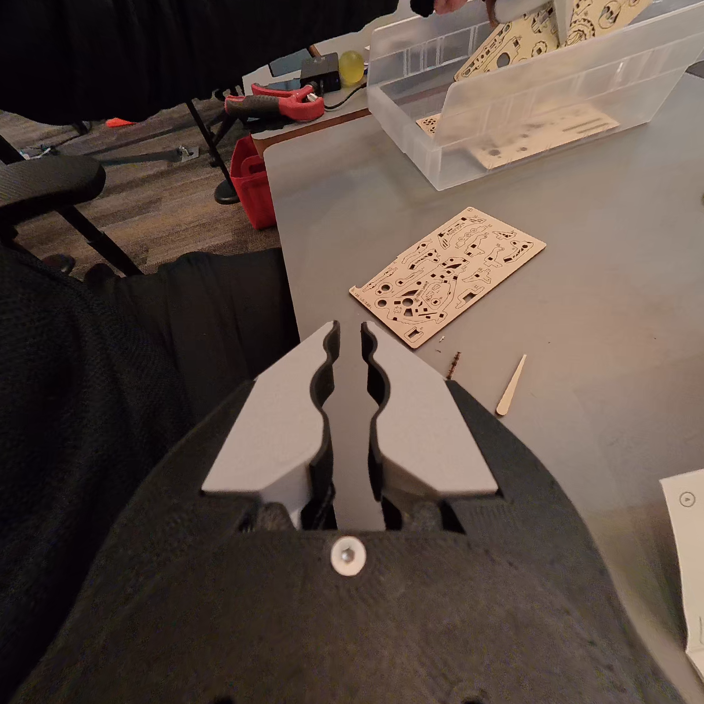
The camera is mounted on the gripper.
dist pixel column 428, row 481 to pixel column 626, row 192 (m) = 0.395
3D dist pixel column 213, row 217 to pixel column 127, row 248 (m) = 0.488
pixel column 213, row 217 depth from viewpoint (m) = 1.621
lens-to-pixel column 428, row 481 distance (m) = 0.065
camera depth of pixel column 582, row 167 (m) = 0.327
